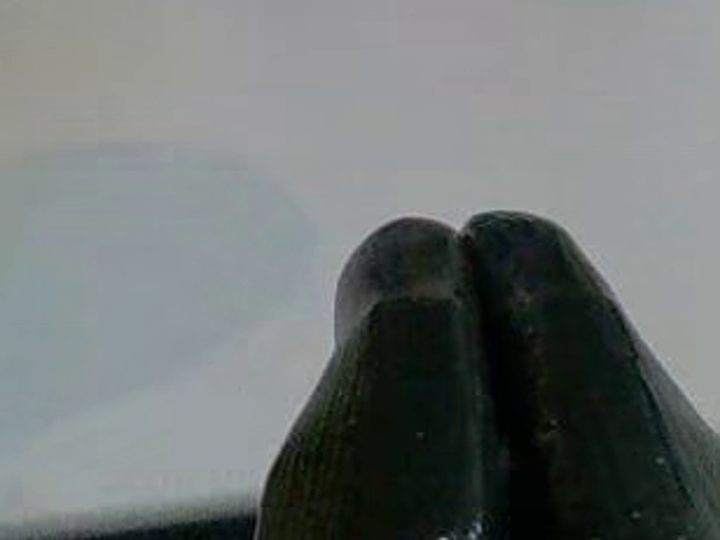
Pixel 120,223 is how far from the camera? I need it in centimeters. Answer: 21.1 centimeters.
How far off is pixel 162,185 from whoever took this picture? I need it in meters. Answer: 0.223 meters.
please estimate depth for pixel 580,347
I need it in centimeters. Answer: 7.0 centimeters.
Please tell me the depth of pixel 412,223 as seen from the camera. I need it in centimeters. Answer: 9.5 centimeters.
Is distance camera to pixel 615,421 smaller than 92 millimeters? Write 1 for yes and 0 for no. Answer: 1
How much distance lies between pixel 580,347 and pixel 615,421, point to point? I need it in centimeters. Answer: 0.8 centimeters.
